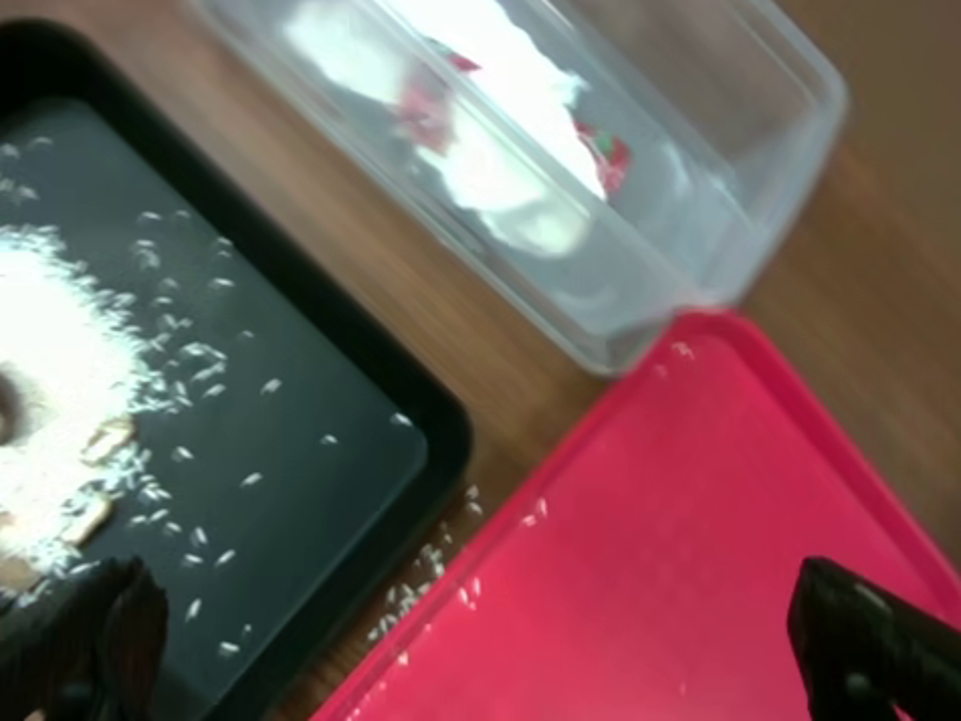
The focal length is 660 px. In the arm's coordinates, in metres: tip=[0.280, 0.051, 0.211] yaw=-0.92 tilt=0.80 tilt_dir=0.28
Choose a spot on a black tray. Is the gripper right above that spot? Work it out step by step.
Black tray: pixel (322, 528)
Where the gripper would land: (296, 558)
Error right in the image ≈ 0.011 m
Error up in the image ≈ 0.014 m
Image right, in the arm's axes = (cos(yaw), sin(yaw)) = (cos(-0.92), sin(-0.92)) = (0.606, -0.796)
Image up, in the arm's axes = (-sin(yaw), cos(yaw)) = (0.796, 0.606)
Move = error right · image right + error up · image up = 0.011 · (0.606, -0.796) + 0.014 · (0.796, 0.606) = (0.018, 0.000) m
Goal = tip + move = (0.280, 0.051) + (0.018, 0.000) = (0.298, 0.051) m
Distance to move = √(0.018² + 0.000²) = 0.018 m
Lined up (within 0.02 m)? 0.018 < 0.02, so yes
